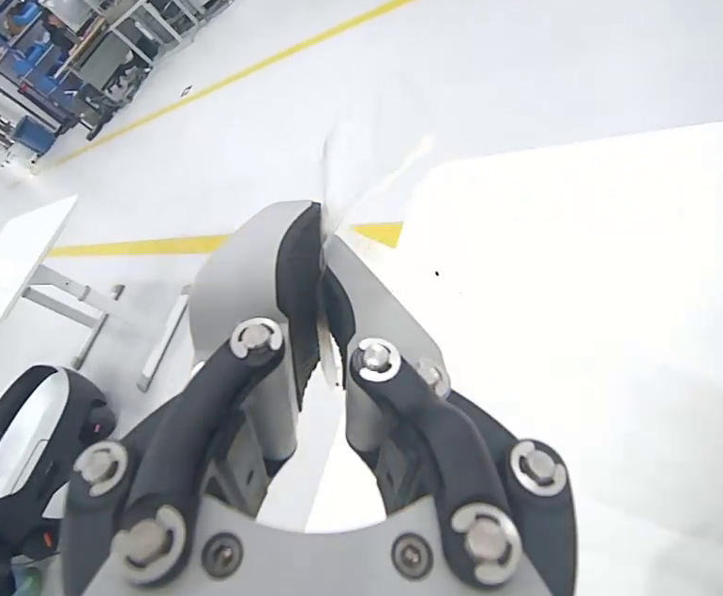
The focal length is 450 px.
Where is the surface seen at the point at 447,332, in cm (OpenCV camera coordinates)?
(9.1, 3.5, 49.4)

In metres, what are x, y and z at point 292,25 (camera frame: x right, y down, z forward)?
(-0.461, -1.839, 2.800)

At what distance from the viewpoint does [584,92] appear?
1281 millimetres

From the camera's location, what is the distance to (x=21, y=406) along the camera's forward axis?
1.67 metres

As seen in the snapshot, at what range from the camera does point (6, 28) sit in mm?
4449

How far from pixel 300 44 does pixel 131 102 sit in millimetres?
2673

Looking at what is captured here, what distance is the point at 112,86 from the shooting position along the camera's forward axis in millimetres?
4455

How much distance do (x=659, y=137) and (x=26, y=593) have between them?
2171 millimetres

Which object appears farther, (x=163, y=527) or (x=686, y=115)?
(x=686, y=115)

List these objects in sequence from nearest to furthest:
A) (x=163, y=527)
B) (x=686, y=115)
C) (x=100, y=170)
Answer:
(x=163, y=527), (x=686, y=115), (x=100, y=170)

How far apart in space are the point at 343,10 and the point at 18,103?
4778 mm

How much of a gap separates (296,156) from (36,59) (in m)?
4.83

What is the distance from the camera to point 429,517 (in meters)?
0.07

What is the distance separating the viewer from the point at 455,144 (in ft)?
4.83

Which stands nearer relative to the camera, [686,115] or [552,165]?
[552,165]

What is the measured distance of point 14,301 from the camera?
136.6 cm

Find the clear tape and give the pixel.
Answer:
[341,177]

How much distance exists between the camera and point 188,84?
3.42m
